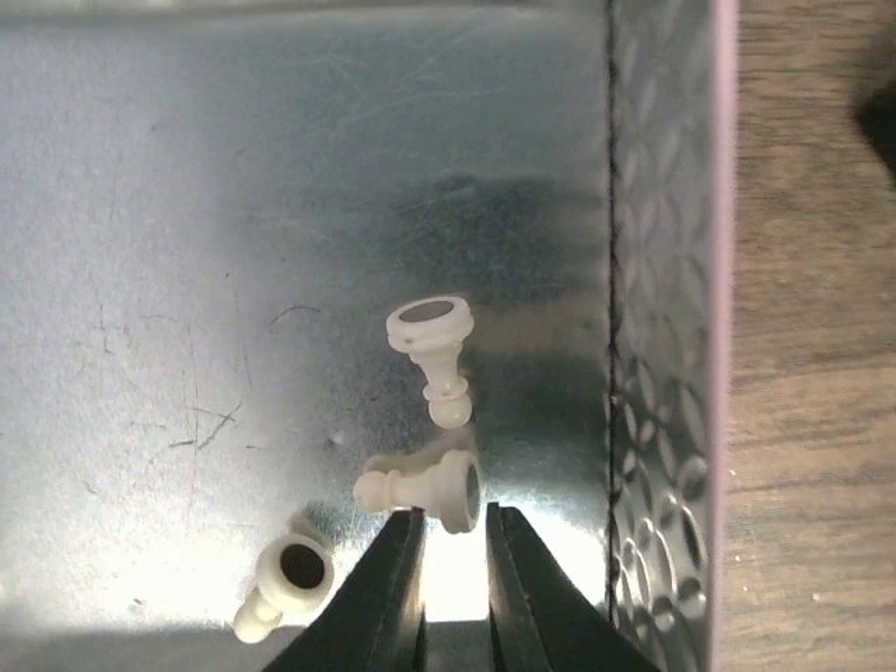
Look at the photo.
how far the white pawn at (x=427, y=329) from gripper fingers
The white pawn at (x=427, y=329) is 0.039 m away.

how far the cream-white pawn at (x=443, y=489) from gripper fingers
The cream-white pawn at (x=443, y=489) is 0.017 m away.

